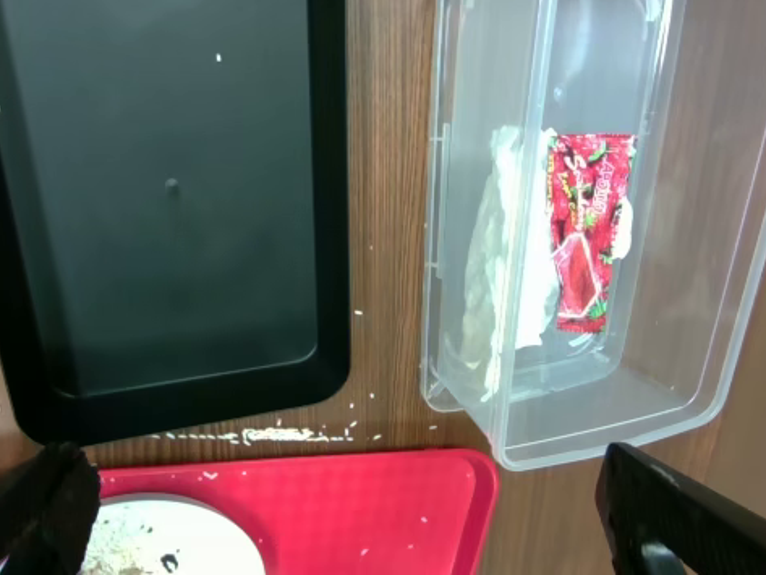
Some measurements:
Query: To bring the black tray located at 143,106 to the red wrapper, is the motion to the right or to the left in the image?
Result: right
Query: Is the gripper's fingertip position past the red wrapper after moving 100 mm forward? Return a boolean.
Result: false
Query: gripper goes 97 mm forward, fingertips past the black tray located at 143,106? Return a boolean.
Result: false
